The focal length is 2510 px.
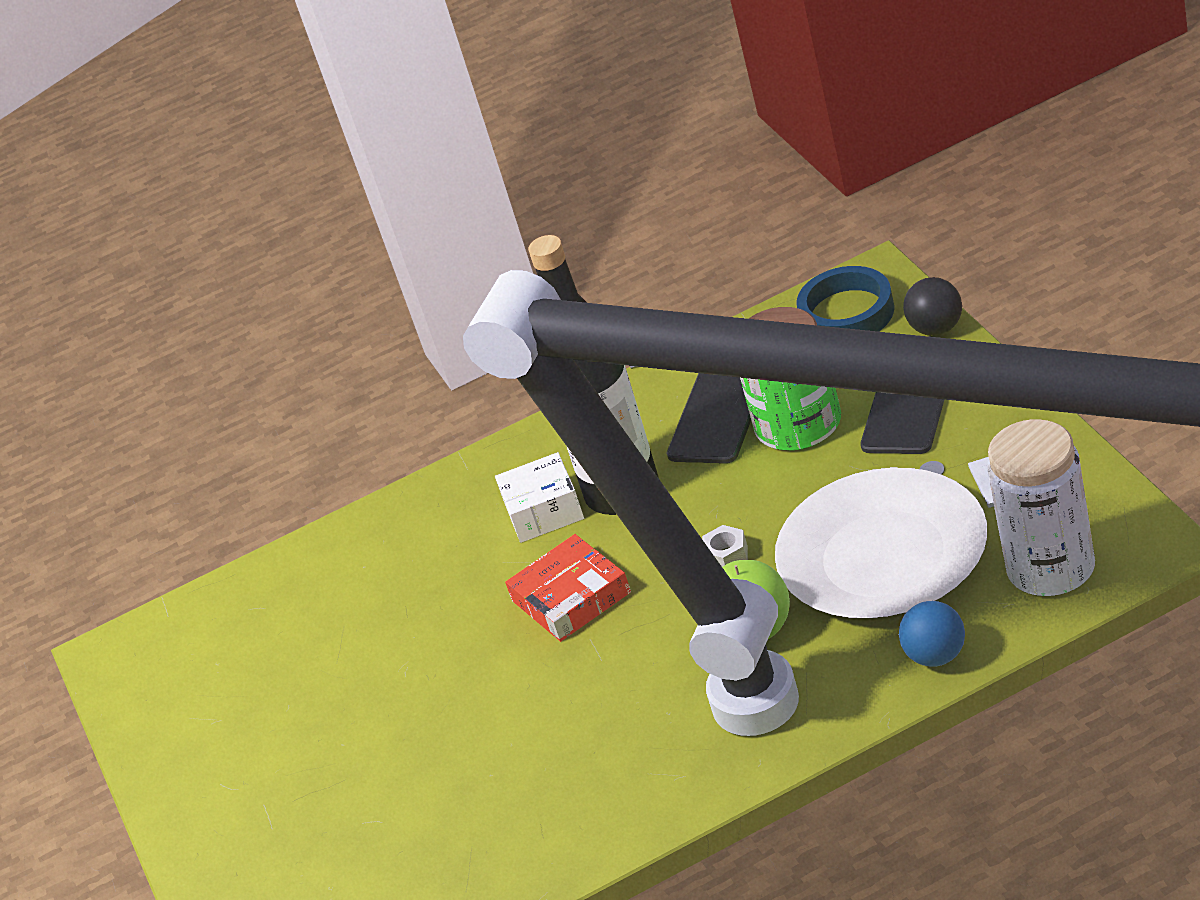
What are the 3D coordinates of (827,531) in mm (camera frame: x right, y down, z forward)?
(211, 76, 2325)

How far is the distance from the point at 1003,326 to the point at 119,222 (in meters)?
1.628

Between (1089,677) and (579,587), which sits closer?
(579,587)

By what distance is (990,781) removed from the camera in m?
2.970

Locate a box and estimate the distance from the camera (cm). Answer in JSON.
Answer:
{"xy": [568, 587], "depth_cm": 232.1}

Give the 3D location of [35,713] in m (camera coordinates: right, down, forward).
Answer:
(-0.780, 0.364, 3.463)

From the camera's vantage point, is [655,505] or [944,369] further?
[655,505]

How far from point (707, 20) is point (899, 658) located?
2397 millimetres

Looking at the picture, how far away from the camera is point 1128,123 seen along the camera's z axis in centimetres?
387.8

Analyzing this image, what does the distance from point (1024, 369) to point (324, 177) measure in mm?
2648

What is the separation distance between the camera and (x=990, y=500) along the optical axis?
230.6cm

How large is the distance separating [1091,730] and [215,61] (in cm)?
240.6

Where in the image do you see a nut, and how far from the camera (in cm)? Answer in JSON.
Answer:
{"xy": [728, 541], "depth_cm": 234.4}

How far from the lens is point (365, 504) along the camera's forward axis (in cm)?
252.5

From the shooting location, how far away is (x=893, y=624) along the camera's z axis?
222.5 centimetres

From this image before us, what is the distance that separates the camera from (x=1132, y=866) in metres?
2.829

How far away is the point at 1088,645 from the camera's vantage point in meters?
2.175

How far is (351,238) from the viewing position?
415.4 cm

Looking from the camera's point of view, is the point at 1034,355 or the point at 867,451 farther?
the point at 867,451
